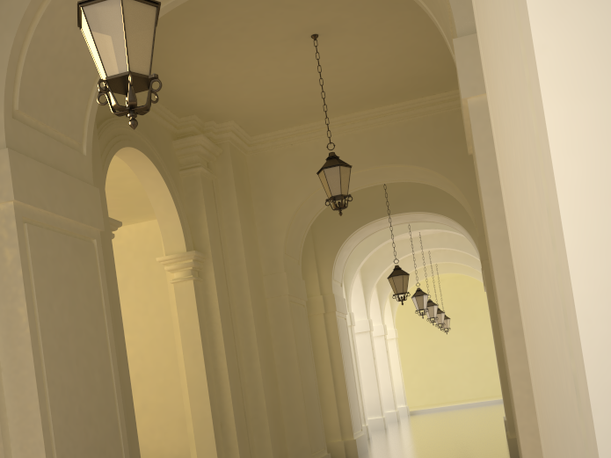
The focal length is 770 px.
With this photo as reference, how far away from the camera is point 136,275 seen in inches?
793

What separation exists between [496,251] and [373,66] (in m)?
7.74

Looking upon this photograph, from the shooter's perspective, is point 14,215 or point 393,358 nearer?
point 14,215

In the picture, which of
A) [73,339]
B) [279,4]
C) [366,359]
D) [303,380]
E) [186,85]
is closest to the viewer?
[73,339]

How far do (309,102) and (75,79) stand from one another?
21.9 ft

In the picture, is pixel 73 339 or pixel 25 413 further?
pixel 73 339

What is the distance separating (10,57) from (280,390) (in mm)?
8989

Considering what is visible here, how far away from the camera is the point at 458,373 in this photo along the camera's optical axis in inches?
1542

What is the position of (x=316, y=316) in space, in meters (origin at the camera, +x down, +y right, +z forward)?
(2.12, 0.28, 18.71)

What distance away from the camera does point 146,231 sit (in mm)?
20270

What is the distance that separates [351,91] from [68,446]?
8.76m

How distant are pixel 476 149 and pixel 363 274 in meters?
22.6

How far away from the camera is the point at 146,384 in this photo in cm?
1956

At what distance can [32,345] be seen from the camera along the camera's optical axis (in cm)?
605

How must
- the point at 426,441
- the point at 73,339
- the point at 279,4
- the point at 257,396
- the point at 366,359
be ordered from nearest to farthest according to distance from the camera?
the point at 73,339
the point at 279,4
the point at 257,396
the point at 426,441
the point at 366,359

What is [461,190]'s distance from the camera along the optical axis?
14.0 m

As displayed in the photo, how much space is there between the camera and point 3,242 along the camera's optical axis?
20.5 feet

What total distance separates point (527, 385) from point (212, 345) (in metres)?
8.27

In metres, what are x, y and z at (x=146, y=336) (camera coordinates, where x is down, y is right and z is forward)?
(2.77, -4.13, 19.79)

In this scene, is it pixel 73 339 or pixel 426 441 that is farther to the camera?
pixel 426 441

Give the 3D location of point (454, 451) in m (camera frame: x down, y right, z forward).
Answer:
(4.76, 3.21, 16.08)

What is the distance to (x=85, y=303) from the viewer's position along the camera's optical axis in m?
7.03

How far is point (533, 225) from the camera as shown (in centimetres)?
131
